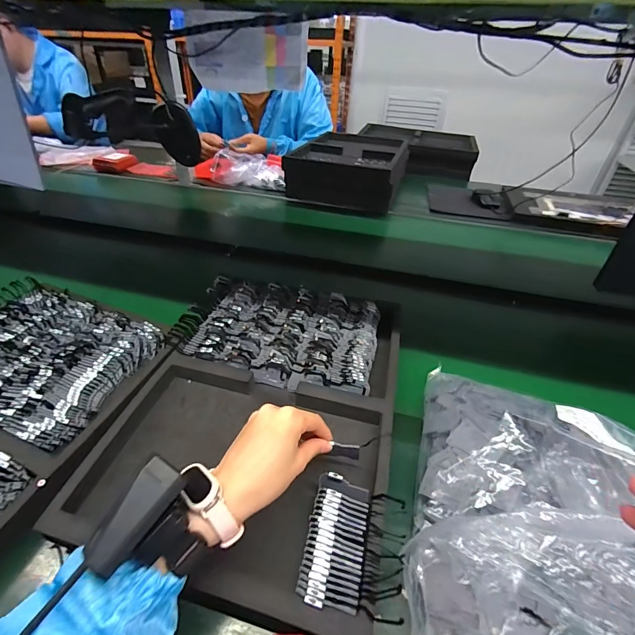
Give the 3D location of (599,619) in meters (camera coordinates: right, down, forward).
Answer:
(0.160, 0.171, 0.212)

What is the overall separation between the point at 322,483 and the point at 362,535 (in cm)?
5.8

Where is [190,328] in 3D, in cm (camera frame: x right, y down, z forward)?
(-18.5, 1.6, 51.3)

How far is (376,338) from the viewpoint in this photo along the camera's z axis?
0.535 m

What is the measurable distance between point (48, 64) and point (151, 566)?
2.041 meters

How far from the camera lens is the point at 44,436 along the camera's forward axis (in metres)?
0.385

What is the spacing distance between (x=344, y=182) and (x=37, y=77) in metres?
1.541

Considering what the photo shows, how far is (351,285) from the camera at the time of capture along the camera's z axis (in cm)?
98.9

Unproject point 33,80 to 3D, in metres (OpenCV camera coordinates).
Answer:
(-1.233, -1.029, 1.496)

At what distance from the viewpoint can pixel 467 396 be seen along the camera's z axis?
434 mm

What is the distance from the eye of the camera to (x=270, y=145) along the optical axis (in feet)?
4.102

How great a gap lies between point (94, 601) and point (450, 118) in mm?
2859

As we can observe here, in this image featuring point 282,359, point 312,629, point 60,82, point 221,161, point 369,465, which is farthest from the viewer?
point 60,82

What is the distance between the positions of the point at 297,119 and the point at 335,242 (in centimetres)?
59.9

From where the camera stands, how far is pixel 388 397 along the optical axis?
43.8 centimetres

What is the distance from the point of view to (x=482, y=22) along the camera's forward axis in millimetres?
651

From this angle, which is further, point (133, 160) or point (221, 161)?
point (133, 160)

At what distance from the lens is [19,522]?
334 mm

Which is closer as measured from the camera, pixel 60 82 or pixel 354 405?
pixel 354 405

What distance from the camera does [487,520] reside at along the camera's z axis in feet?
0.926

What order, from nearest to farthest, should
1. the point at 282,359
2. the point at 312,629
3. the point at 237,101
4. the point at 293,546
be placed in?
the point at 312,629 < the point at 293,546 < the point at 282,359 < the point at 237,101

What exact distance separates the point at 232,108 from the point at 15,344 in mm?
1233

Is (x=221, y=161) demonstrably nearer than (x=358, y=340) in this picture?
No
